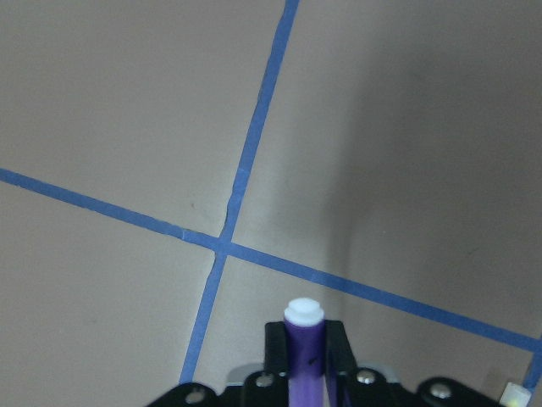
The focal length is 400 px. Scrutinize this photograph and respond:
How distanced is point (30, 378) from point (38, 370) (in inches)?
0.51

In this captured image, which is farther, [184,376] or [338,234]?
[184,376]

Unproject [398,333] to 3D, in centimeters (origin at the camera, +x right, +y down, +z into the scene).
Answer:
(9.6, 10.5, 31.7)

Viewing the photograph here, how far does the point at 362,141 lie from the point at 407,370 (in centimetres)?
18.8

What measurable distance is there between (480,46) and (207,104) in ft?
0.678

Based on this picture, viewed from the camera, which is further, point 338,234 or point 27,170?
point 27,170

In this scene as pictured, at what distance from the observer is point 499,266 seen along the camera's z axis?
30.1 cm

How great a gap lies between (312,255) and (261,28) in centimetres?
18.0

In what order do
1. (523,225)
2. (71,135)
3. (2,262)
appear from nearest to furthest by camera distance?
(523,225), (71,135), (2,262)

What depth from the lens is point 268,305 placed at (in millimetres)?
329

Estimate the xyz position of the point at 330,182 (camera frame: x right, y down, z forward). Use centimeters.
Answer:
(4.1, -1.6, 30.9)

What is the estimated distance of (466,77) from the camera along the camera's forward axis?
287mm

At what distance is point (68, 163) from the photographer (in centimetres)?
33.4

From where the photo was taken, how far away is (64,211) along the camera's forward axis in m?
0.340

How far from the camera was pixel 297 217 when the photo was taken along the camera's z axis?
31.6 cm

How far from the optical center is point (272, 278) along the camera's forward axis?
325 mm

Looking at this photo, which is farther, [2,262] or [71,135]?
[2,262]

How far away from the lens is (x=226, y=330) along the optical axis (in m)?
0.337

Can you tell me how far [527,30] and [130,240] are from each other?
13.50 inches

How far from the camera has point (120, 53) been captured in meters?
0.315

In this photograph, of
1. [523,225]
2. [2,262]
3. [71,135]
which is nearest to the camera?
[523,225]

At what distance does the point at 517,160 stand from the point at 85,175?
1.116 ft

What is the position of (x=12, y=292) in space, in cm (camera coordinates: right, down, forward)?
(-24.0, 8.1, 35.6)
